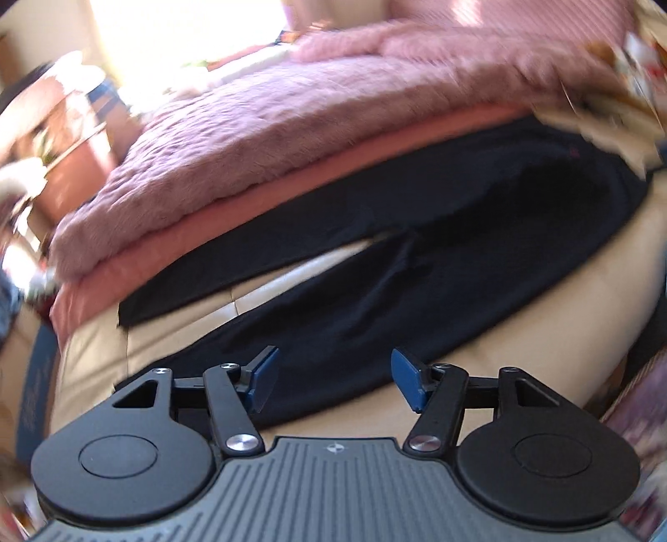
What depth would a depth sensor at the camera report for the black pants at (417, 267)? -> Depth: 0.350 m.
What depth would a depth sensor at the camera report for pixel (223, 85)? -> Depth: 1.726 m.
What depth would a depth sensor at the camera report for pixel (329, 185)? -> Depth: 0.523 m.
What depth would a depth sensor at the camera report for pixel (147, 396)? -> Depth: 0.081 m.
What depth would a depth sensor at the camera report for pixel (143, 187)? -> Depth: 0.482 m.
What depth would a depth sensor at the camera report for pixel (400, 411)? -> Depth: 0.251 m.
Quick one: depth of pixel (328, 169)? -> 0.548 m, roughly.
